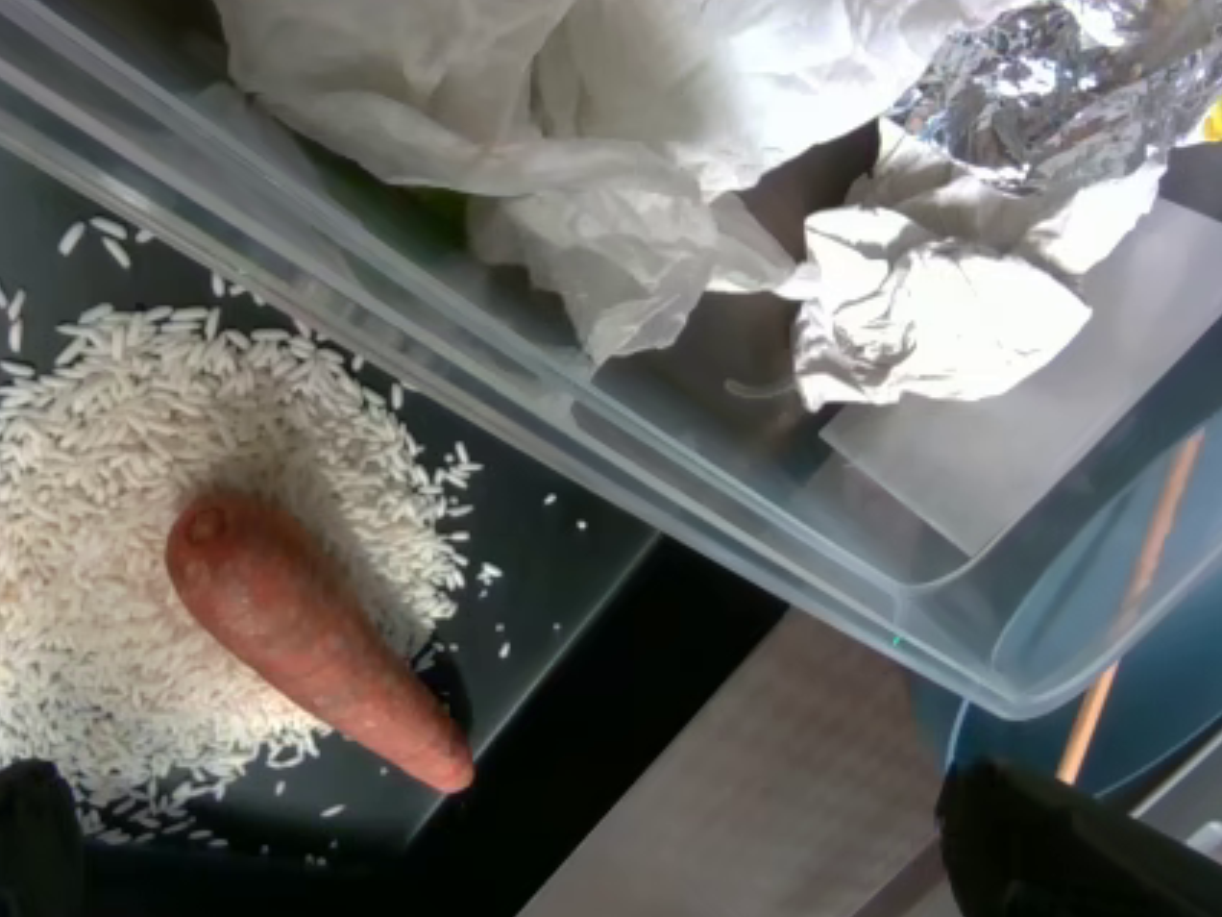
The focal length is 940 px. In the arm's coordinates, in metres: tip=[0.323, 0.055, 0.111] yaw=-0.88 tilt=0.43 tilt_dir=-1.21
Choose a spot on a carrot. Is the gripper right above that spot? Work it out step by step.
Carrot: pixel (260, 589)
Where the gripper would land: (262, 338)
Error right in the picture: about -0.011 m
Error up in the picture: about -0.039 m
Picture right, in the arm's axes = (cos(yaw), sin(yaw)) = (cos(-0.88), sin(-0.88)) = (0.637, -0.771)
Picture up, in the arm's axes = (-sin(yaw), cos(yaw)) = (0.771, 0.637)
Move = error right * picture right + error up * picture up = -0.011 * (0.637, -0.771) + (-0.039) * (0.771, 0.637) = (-0.037, -0.016) m
New position = tip + move = (0.323, 0.055) + (-0.037, -0.016) = (0.286, 0.039) m
Length of the move = sqrt((-0.037)^2 + (-0.016)^2) = 0.040 m
Lined up (within 0.02 m)? 0.040 >= 0.02, so no
